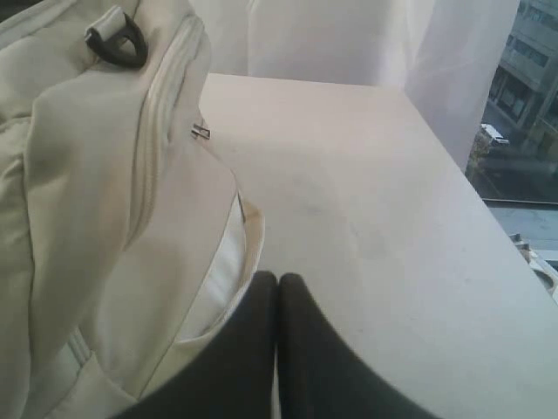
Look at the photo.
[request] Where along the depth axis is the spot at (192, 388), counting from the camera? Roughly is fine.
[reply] 7 centimeters
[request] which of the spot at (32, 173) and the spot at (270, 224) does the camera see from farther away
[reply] the spot at (270, 224)
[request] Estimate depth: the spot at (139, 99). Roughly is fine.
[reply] 20 centimeters
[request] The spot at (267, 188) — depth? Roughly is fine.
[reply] 45 centimeters
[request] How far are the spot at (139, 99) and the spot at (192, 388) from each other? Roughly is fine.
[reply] 16 centimeters
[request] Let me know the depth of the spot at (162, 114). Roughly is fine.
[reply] 20 centimeters
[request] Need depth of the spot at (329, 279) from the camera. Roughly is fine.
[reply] 35 centimeters
